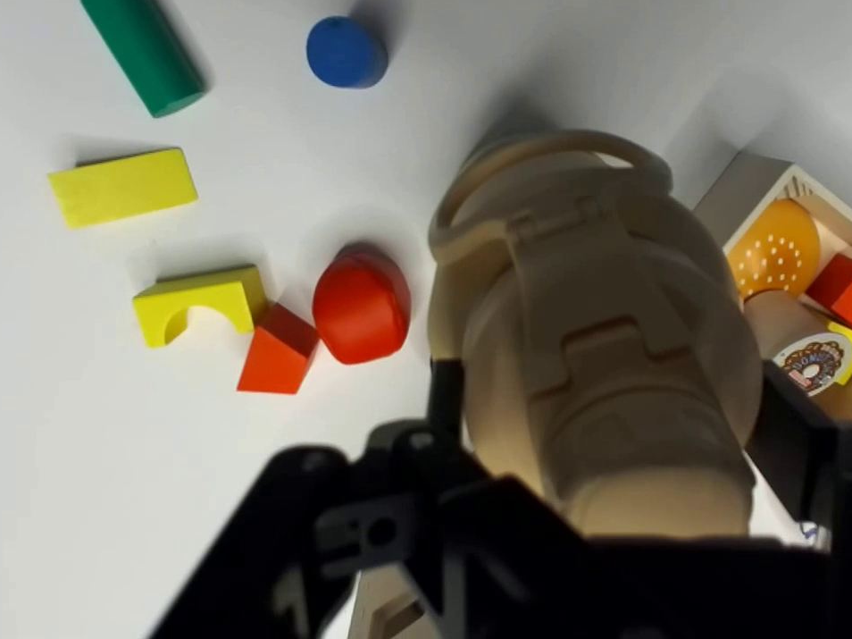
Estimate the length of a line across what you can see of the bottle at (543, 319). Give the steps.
Real size ≈ 8.6 cm
Edges: (429, 319), (746, 319)
Size in pixels = 746 - 429 = 317 px
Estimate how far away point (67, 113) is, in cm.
36.9
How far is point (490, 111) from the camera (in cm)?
36.8
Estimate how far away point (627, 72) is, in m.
0.361
